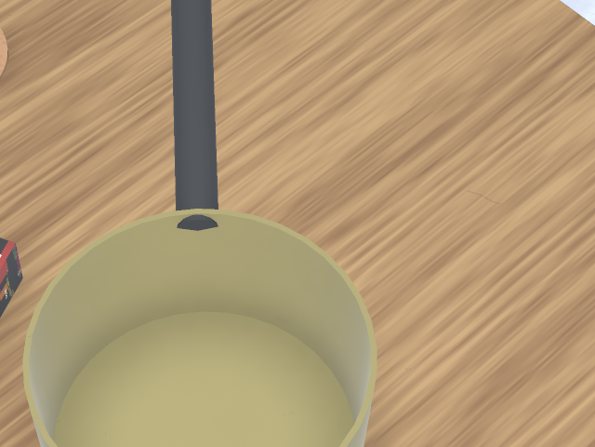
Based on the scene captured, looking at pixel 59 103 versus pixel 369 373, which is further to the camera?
pixel 59 103

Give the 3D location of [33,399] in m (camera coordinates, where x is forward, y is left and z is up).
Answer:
(0.784, 0.125, -0.083)

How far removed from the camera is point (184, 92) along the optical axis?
0.876 meters

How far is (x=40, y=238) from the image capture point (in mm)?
950

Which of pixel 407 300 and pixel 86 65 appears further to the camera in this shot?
pixel 86 65

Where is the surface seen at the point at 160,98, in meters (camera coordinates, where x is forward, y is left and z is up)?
(1.009, 0.083, 0.076)

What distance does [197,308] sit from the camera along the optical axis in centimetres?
91.7

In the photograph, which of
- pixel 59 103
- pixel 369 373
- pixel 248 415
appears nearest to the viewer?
pixel 369 373

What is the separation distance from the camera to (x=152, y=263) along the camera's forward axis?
87.3 centimetres

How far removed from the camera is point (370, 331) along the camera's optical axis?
80.9 cm

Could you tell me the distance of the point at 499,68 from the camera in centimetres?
102.9

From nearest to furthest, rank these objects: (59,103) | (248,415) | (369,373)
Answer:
(369,373) < (248,415) < (59,103)

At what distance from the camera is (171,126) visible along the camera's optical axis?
3.273 ft

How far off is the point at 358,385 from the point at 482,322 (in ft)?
0.340

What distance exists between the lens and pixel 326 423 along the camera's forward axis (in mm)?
883

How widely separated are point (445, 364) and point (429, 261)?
2.65 inches

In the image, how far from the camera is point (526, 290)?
93.7 centimetres

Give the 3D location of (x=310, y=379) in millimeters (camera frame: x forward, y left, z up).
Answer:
(897, -7, -84)

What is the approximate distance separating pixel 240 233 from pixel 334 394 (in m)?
0.106

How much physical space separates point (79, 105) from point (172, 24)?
0.418ft

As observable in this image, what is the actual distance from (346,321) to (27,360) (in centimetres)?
16.3

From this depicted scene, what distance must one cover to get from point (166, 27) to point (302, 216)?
166mm
